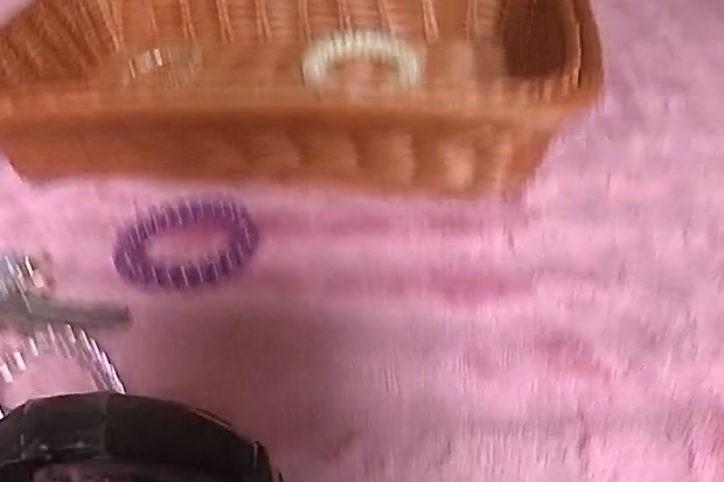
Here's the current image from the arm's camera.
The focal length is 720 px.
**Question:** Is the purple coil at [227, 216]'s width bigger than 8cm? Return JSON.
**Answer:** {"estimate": false}

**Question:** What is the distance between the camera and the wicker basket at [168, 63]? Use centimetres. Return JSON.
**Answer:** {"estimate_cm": 38.4}

